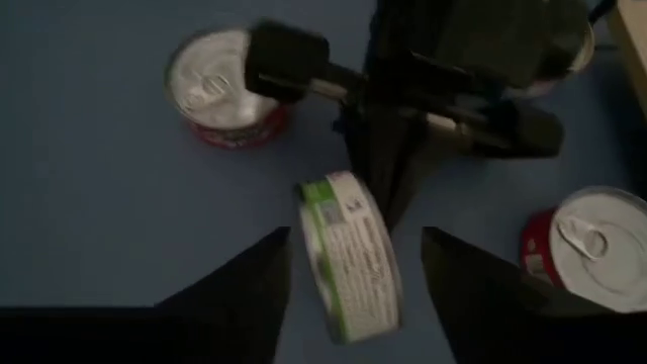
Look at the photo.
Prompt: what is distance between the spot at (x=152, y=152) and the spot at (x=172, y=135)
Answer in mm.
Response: 18

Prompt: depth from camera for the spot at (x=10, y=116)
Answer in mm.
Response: 239

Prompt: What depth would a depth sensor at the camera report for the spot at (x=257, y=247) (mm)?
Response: 86

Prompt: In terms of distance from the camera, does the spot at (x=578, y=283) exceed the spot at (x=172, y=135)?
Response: nope

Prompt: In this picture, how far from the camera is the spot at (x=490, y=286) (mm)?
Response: 68

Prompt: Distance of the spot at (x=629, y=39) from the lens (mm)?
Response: 240

